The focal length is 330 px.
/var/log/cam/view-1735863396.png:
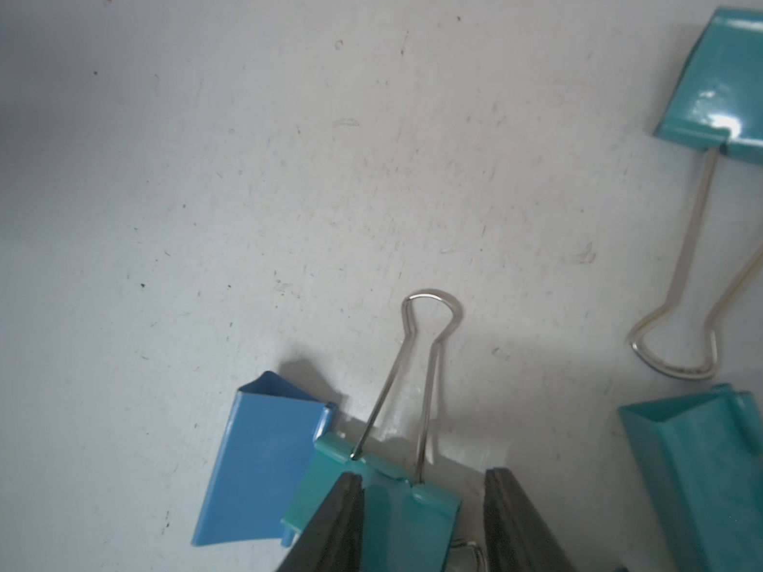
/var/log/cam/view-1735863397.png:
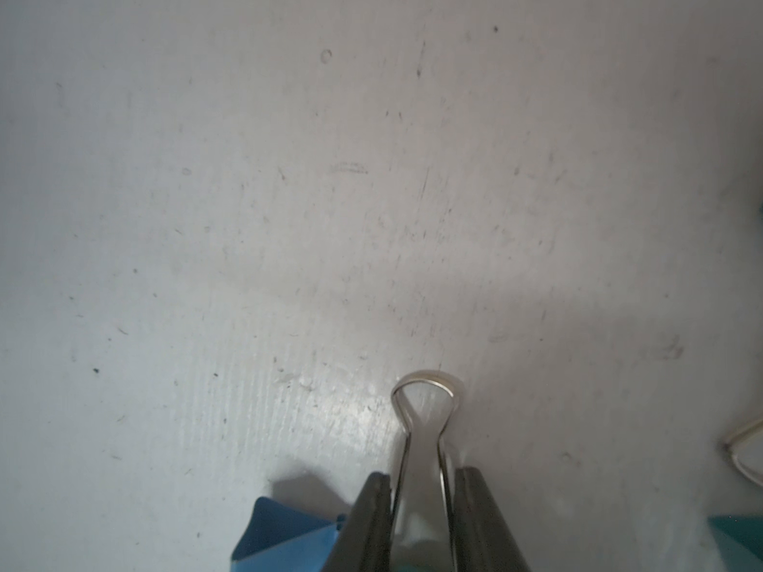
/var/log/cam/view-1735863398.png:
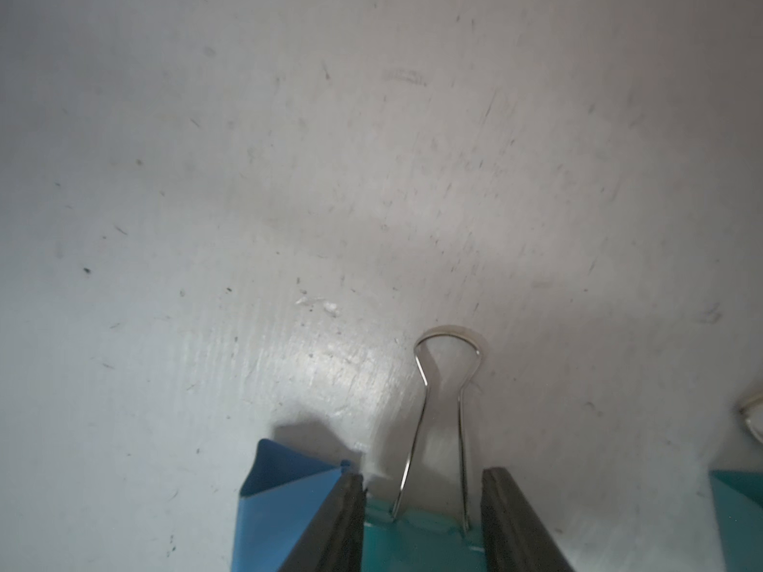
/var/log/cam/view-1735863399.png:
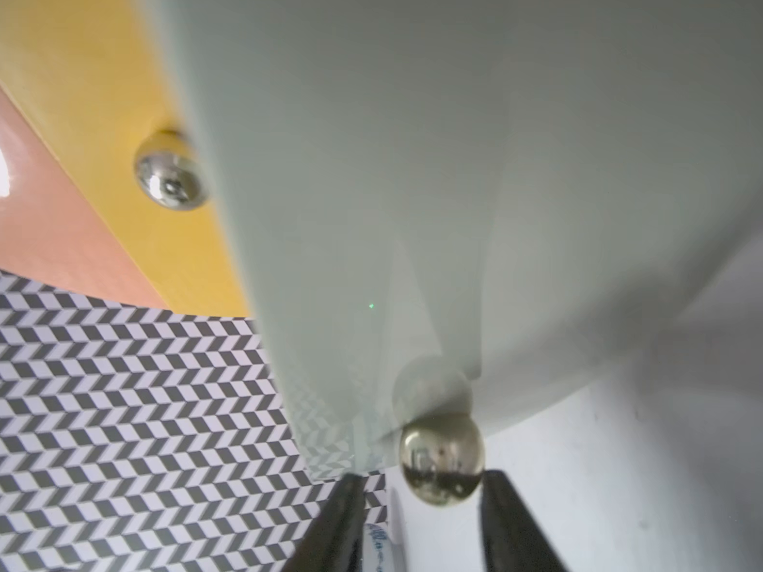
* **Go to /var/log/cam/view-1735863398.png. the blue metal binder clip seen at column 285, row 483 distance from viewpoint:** 0.095 m
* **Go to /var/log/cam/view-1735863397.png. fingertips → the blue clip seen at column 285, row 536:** 0.044 m
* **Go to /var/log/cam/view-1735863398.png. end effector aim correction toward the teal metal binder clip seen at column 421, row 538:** 0.004 m to the right and 0.015 m down
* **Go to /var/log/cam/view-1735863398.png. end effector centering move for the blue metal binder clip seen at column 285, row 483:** 0.035 m to the left and 0.001 m down
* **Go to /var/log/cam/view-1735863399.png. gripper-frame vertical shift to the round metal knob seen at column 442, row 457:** 0.020 m up
